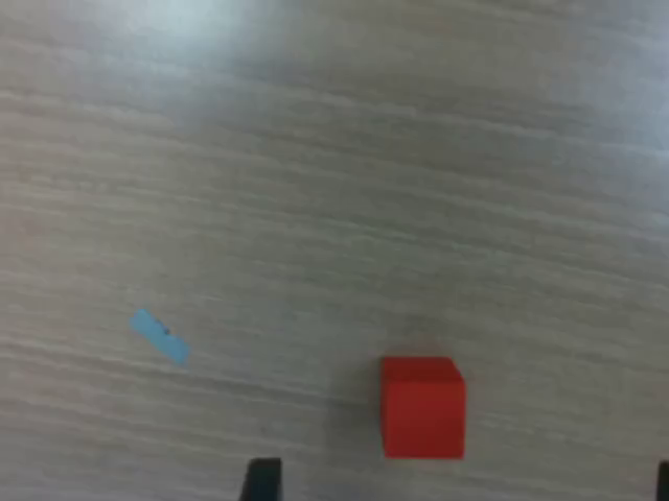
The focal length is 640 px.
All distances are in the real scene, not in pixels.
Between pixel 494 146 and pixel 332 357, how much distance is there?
91 millimetres

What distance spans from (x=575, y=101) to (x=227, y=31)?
0.379ft

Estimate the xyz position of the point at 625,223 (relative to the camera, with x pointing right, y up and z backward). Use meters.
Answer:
(0.098, 0.010, -0.217)

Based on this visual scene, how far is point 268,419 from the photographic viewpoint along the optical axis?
229 millimetres

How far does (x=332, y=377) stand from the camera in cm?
22.6

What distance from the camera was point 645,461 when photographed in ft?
0.755

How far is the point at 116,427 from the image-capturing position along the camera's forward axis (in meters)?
0.230

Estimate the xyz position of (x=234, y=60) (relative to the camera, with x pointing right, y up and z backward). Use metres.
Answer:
(-0.032, 0.063, -0.209)

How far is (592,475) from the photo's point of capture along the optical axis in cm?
23.1

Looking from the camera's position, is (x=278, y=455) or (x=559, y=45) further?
(x=278, y=455)

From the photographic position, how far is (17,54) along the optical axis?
210mm

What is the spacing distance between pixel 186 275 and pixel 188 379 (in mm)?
38

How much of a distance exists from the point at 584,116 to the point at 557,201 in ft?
0.095

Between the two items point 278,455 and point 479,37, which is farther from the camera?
point 278,455

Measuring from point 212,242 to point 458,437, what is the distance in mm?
103

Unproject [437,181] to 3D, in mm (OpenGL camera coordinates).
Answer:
(35, 24, -215)

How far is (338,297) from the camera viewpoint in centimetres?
22.2

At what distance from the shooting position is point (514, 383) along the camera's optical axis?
0.741ft

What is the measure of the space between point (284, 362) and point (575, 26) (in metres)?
0.147

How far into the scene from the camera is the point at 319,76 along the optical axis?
0.210 meters
